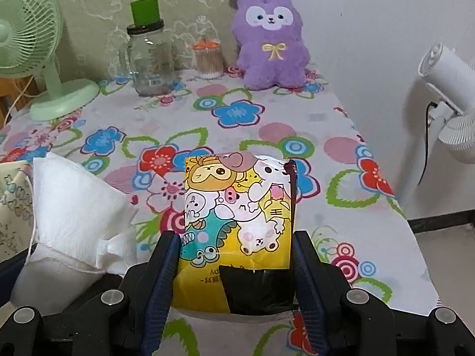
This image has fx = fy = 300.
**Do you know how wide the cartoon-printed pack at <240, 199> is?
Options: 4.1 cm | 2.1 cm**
4.1 cm

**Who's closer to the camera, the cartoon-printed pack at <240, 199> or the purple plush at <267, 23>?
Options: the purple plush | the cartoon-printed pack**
the cartoon-printed pack

